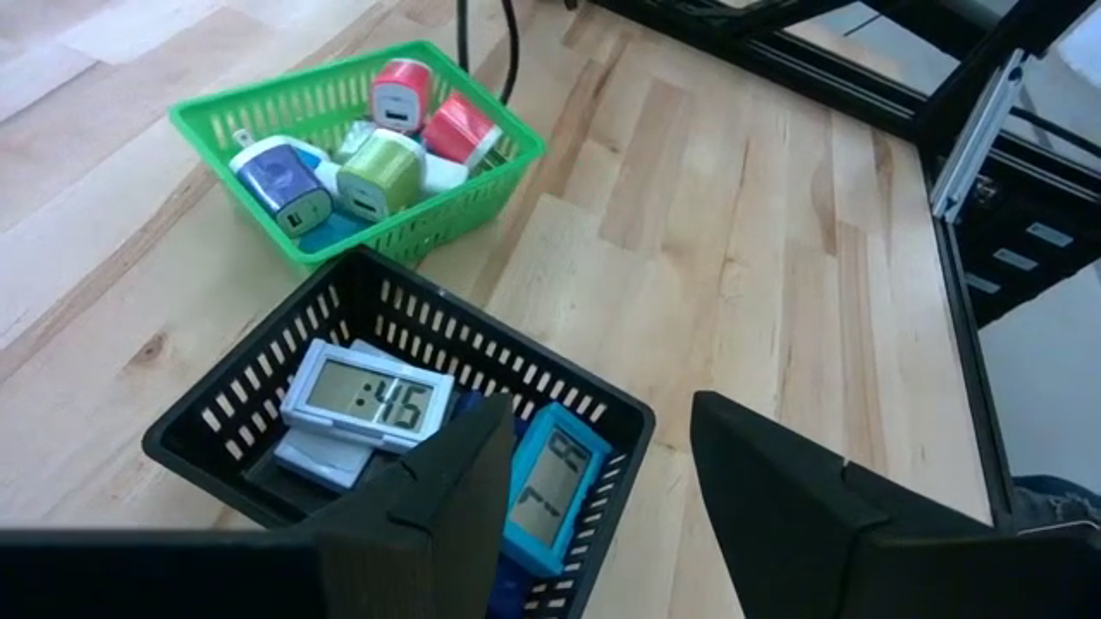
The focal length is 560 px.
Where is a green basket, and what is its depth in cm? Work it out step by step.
Position in the image: (307, 104)
Endpoints: (238, 197), (521, 123)
Size in pixels = √((521 − 238)² + (197 − 123)²) = 293 px
True size ≈ 15.2 cm
Distance = focal length × true size ÷ size in pixels = 560 × 15.2 ÷ 293 = 29.1 cm
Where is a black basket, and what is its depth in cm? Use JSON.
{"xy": [365, 300], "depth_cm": 25.8}
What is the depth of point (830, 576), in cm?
6.3
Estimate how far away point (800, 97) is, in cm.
55.1
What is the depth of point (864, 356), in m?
0.37
